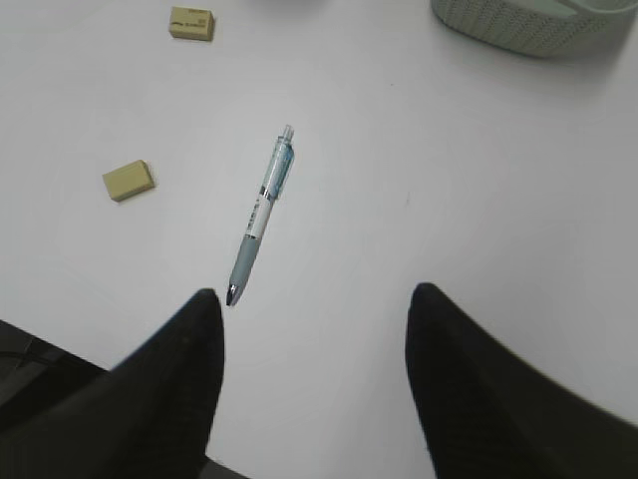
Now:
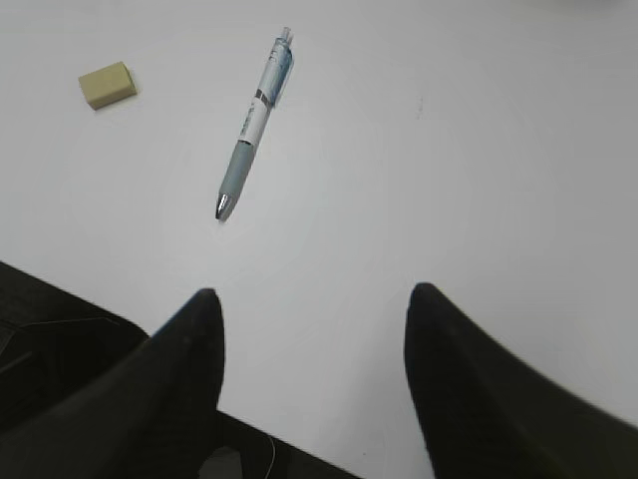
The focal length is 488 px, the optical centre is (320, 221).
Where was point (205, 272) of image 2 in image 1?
hidden
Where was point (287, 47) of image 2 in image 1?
[288, 144]
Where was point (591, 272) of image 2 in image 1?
[548, 355]
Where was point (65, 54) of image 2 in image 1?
[88, 147]
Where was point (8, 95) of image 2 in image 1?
[39, 187]
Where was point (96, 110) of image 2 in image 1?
[118, 202]
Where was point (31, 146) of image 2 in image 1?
[63, 236]
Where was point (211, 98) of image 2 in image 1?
[221, 190]
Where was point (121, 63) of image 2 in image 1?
[140, 161]
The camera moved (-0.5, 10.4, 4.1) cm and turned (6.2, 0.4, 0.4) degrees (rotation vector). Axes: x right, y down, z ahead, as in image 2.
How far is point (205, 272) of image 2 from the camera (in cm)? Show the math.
Same point in image 1: hidden, so can't triangulate
Estimated depth ~ 31.0 cm
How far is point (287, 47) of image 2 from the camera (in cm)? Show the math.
Same point in image 1: (288, 144)
Lens distortion: small
Without the rotation = (288, 144) rotated by (-6.2, -0.4, -0.4) degrees = (285, 198)
Disparity in y = 198 - 47 = 151 px
Pixels from centre = 198 - 221 = -23 px
Depth = (focal length * move down - pixels from centre * move ahead) / disparity = (488 * 10.4 - (-23) * 4.1) / 151 = (5075.2 - (-94.3)) / 151 = 5169.5 / 151 = 34.2 cm
